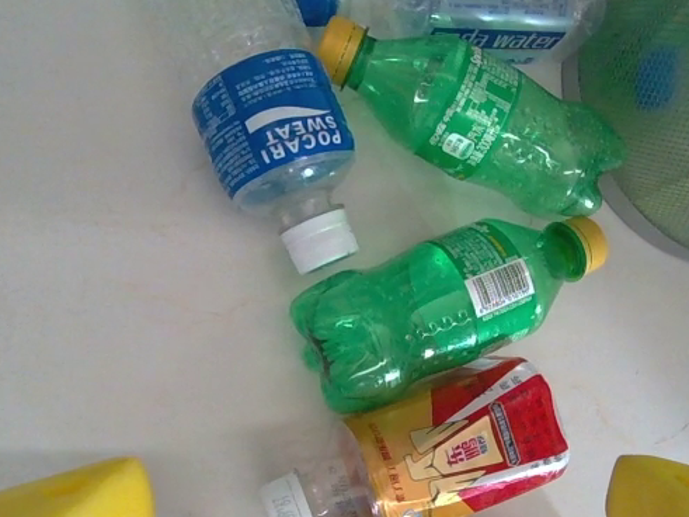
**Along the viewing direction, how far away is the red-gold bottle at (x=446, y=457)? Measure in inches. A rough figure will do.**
roughly 9 inches

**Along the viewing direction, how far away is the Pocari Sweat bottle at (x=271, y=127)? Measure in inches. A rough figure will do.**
roughly 9 inches

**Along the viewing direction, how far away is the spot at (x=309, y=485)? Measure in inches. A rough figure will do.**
roughly 9 inches

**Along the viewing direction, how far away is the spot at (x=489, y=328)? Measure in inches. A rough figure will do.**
roughly 9 inches

